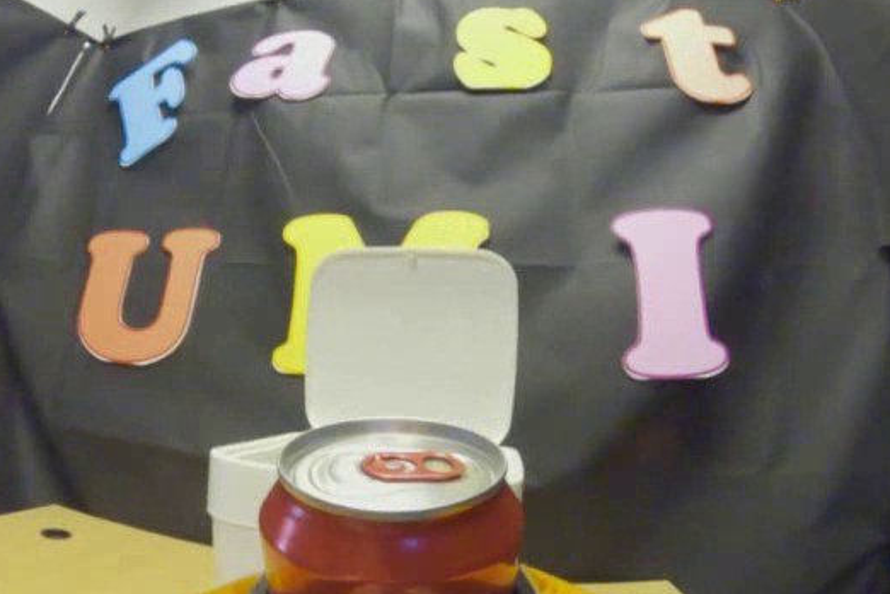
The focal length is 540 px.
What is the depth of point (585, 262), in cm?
80.0
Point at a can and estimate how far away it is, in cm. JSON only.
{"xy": [394, 519], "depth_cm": 9.9}
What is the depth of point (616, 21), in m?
0.869
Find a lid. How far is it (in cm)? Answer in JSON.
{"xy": [410, 306], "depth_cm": 48.4}
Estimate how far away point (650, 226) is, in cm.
76.9
